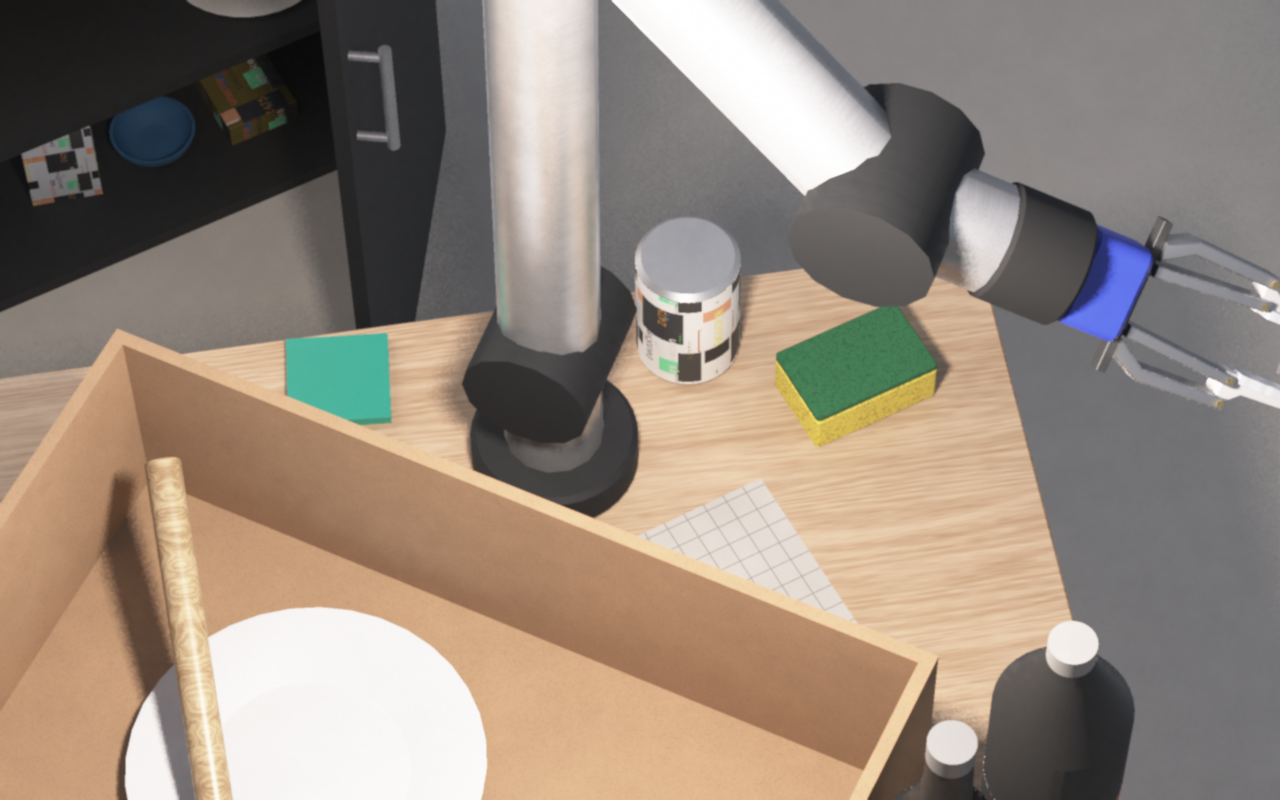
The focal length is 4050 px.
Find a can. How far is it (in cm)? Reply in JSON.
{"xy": [687, 300], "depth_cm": 281.3}
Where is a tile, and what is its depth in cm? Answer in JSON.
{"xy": [342, 376], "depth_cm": 290.0}
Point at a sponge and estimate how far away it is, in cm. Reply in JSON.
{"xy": [855, 374], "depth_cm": 285.8}
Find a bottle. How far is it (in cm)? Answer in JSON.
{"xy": [1059, 723], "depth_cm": 244.6}
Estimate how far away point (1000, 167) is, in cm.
398.9
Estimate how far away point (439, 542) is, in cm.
273.8
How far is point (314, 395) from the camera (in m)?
2.891
